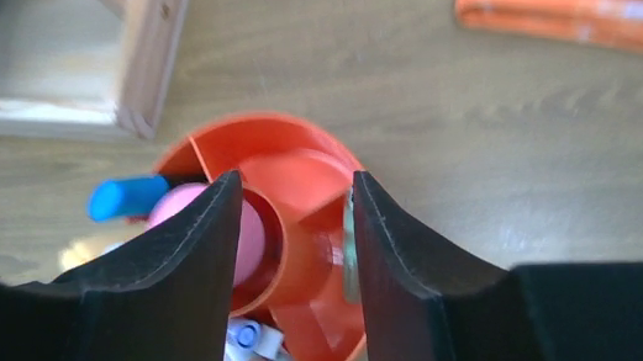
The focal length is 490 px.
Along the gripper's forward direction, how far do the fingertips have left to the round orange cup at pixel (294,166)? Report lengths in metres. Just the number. 0.106
